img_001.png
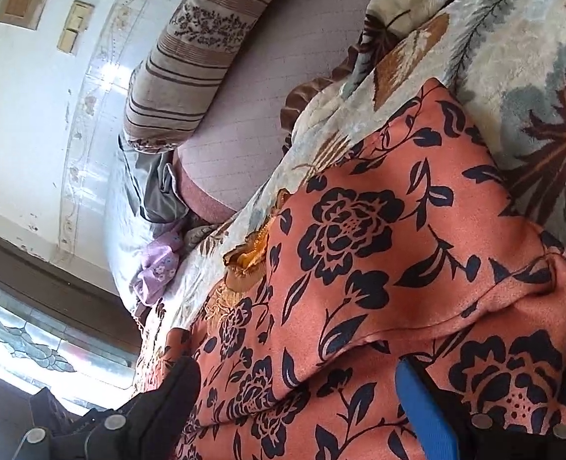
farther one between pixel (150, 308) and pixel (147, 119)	pixel (150, 308)
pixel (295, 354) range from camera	17.0 cm
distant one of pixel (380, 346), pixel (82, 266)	pixel (82, 266)
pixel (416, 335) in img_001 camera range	12.7 cm
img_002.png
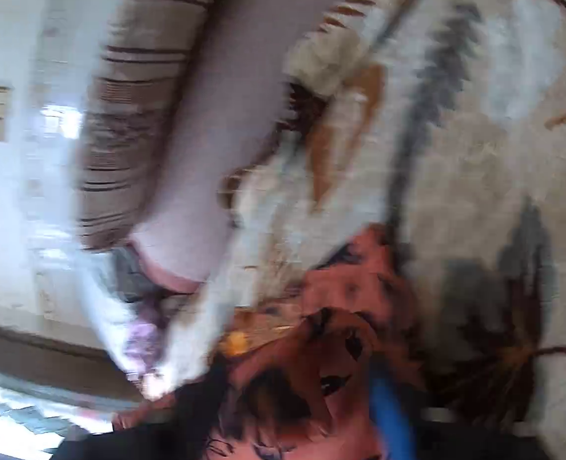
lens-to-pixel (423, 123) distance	20.3 cm
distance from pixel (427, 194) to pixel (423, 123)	6.2 cm
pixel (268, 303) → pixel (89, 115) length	32.7 cm
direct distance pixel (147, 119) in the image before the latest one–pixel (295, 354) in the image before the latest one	47.0 cm
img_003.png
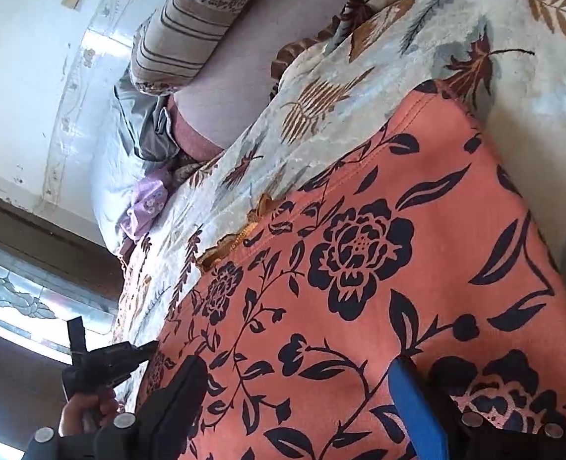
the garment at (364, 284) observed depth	16.0 cm
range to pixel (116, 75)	81.1 cm
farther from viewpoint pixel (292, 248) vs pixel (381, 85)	pixel (381, 85)
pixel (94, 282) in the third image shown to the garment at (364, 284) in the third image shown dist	140.5 cm
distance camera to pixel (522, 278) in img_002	11.2 cm
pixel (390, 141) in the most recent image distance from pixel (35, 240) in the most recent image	150.1 cm
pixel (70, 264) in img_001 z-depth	119.8 cm
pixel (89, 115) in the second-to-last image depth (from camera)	31.4 cm
